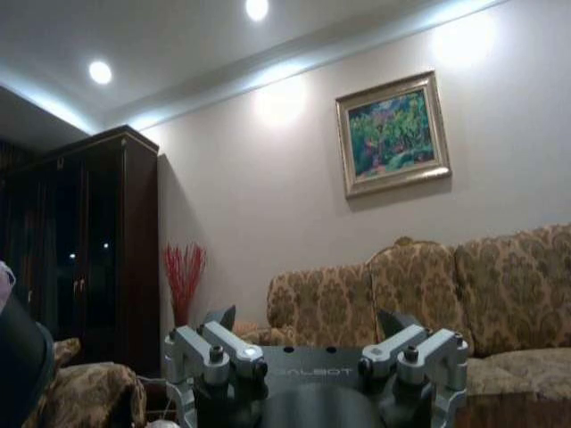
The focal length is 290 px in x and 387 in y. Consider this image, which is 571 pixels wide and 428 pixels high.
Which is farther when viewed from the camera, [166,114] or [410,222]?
[166,114]

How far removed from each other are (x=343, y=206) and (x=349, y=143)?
0.394 metres

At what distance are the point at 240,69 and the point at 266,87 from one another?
299mm

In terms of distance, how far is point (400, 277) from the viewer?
1845mm

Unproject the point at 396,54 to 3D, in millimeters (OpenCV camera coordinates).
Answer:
(894, -1011, 2365)

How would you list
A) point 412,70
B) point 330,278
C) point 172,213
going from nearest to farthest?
point 330,278
point 412,70
point 172,213

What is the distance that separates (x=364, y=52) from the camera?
8.015 feet

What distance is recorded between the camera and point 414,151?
2217mm

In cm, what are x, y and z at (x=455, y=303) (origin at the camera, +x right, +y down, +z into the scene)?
(100.0, 38.1, 171.2)

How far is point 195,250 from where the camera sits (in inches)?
101.42

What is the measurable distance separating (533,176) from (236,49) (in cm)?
243.7

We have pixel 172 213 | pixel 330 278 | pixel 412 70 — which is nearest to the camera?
pixel 330 278

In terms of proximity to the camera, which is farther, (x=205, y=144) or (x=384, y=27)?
(x=205, y=144)

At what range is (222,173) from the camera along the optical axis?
2.659 meters

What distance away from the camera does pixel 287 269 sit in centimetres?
236.4

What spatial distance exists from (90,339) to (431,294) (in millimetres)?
2554

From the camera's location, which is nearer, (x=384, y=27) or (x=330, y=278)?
(x=330, y=278)

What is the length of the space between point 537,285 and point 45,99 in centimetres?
385.2

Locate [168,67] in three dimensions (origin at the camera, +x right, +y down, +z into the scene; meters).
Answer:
(-1.117, -1.059, 2.681)

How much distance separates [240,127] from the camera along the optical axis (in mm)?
2674

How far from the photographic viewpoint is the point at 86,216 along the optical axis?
98.40 inches

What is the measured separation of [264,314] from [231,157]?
1100 millimetres

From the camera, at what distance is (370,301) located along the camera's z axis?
187.4 cm
